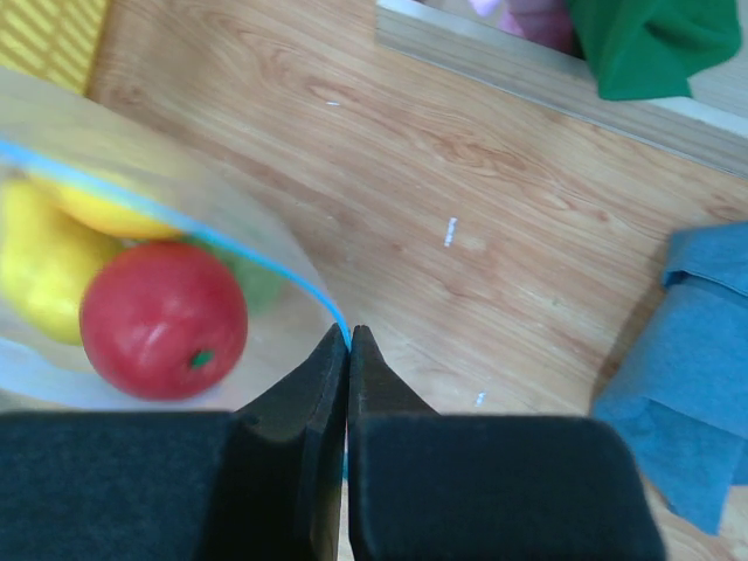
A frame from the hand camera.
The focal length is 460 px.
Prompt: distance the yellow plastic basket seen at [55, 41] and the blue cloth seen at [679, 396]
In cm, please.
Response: About 53.1 cm

